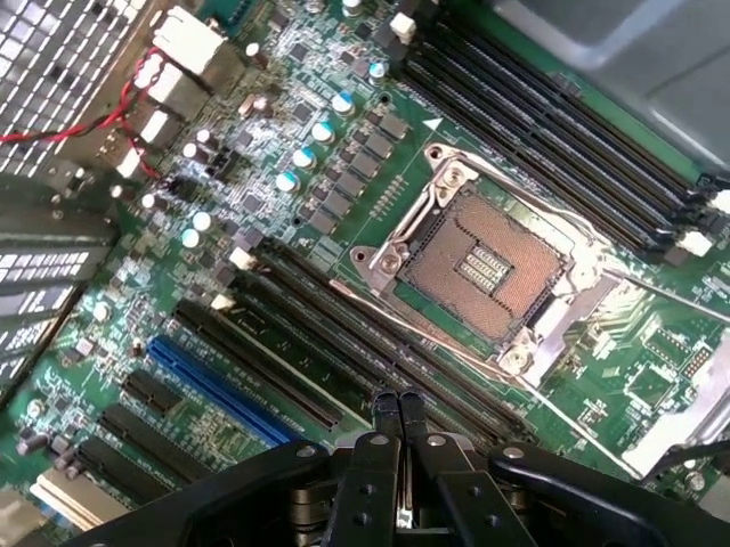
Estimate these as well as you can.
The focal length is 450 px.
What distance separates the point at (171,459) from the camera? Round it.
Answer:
roughly 0.21 metres
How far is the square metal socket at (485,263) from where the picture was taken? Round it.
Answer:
roughly 0.20 metres
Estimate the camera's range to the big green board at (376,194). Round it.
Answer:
roughly 0.20 metres
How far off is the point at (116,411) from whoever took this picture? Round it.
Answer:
roughly 0.21 metres
